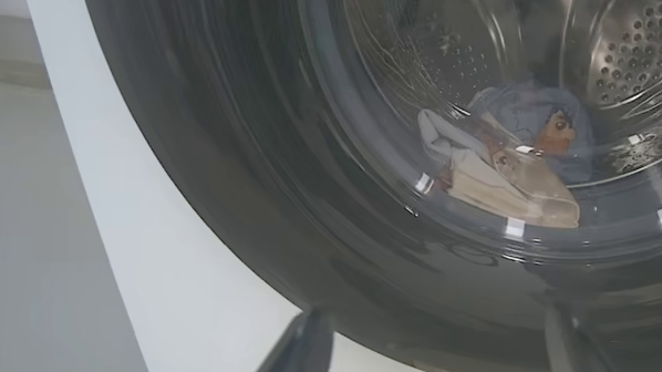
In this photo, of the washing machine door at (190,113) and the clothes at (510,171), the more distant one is the clothes.
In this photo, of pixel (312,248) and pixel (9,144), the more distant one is pixel (9,144).
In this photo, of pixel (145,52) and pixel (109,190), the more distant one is pixel (109,190).
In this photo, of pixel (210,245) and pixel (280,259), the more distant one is pixel (210,245).
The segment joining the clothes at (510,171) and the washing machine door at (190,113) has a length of 20.1 cm.
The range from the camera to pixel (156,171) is 36.2 cm.
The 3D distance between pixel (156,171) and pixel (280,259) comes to 9.6 cm.
